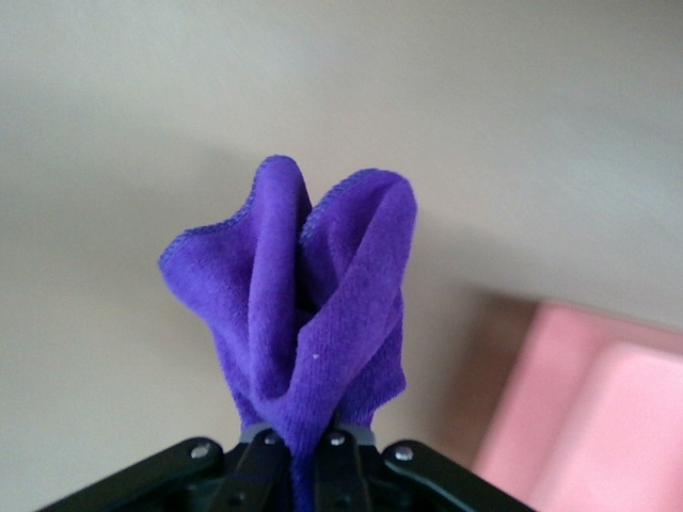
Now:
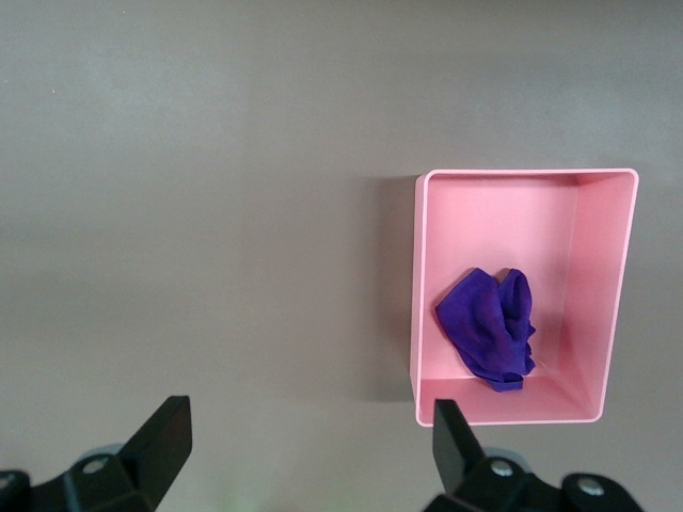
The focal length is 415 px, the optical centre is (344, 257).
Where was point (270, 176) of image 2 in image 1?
hidden
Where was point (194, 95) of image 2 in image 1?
[227, 78]
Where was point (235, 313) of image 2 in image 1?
[206, 424]
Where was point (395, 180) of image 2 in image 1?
[511, 299]
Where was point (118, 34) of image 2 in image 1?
out of view
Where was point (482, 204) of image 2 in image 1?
[627, 364]
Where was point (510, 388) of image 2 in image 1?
out of view
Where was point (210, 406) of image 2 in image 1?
out of view
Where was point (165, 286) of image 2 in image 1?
[107, 362]
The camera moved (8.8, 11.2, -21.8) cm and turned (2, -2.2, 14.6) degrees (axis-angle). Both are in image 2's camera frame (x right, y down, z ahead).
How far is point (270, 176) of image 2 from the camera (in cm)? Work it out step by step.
Same point in image 1: hidden, so can't triangulate
Depth ≈ 54.7 cm
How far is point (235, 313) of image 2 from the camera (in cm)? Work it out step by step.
Same point in image 1: (206, 424)
Lens distortion: small
With the camera's turn undone = (206, 424) rotated by (-2, 2.2, -14.6) degrees = (270, 467)
Shift in y = 467 − 313 = 154 px
Pixels from centre = 467 − 257 = 210 px
Depth = (focal length × move down − pixels from centre × move ahead) / shift = (415 × 11.2 − 210 × (-21.8)) / 154 = (4648 − (-4578)) / 154 = 9226 / 154 = 59.9 cm
